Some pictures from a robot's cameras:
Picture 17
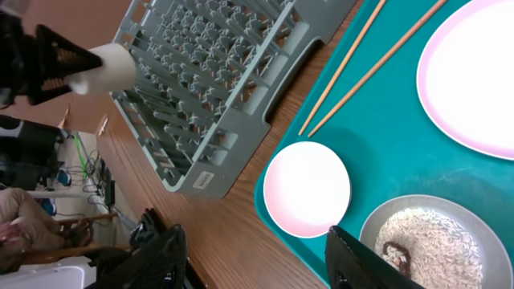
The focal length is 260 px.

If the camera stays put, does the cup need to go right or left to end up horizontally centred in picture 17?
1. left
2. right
2
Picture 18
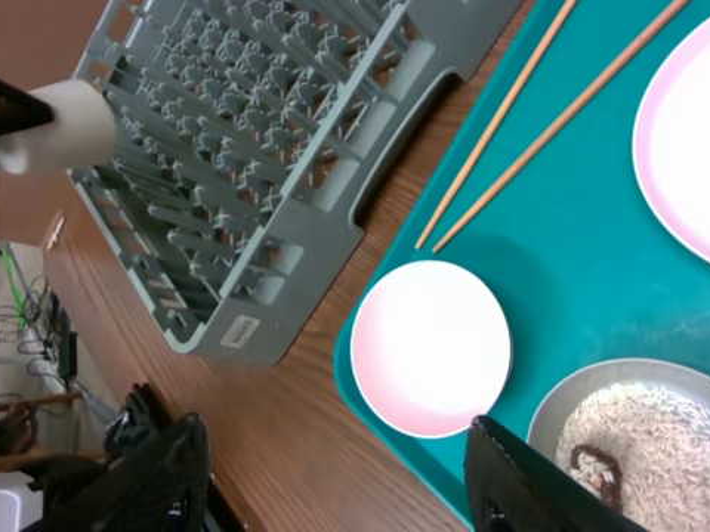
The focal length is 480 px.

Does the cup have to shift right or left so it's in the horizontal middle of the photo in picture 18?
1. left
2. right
2
